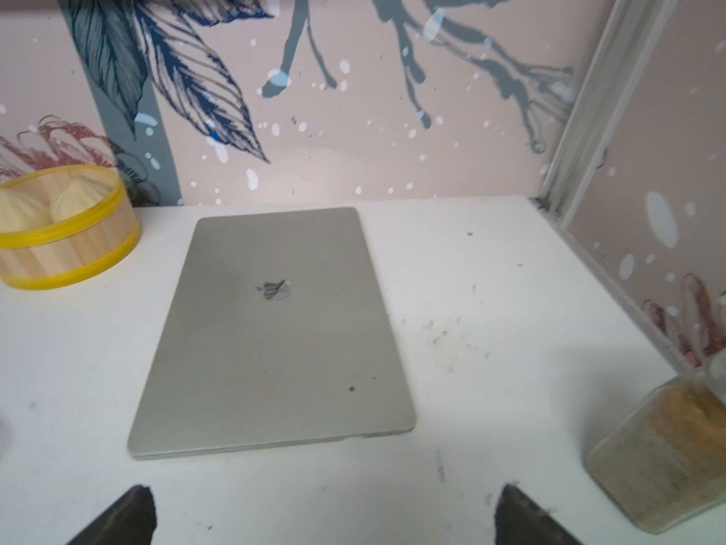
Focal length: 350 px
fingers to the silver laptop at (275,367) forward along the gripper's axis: 18.2 cm
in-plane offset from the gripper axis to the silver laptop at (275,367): 3.9 cm to the left / 8.9 cm down
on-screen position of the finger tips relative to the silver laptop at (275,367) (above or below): below
